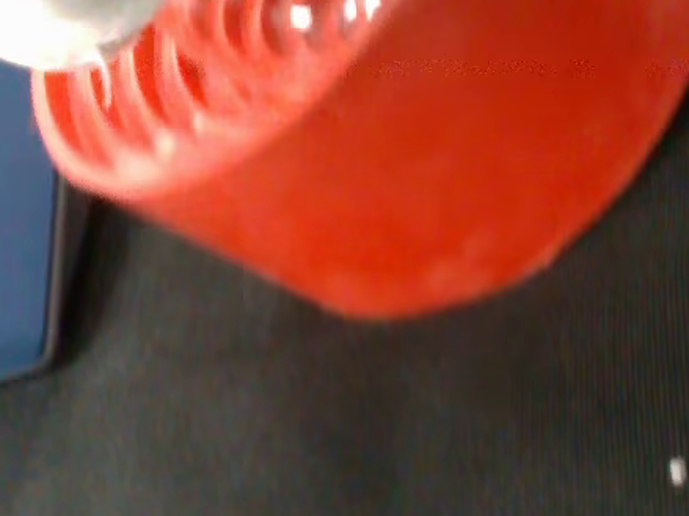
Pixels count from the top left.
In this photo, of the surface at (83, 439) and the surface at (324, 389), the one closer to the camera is the surface at (324, 389).
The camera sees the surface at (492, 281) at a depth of 0.136 m.
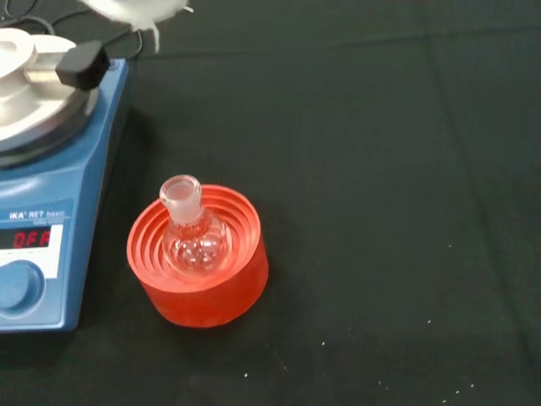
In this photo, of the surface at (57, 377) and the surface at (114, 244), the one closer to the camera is the surface at (57, 377).
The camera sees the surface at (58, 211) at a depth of 0.381 m.
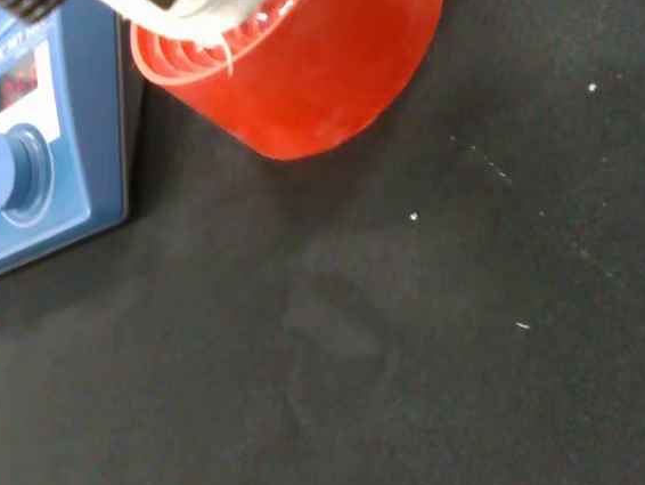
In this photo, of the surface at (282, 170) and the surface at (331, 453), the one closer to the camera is the surface at (331, 453).
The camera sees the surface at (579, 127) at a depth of 0.173 m.
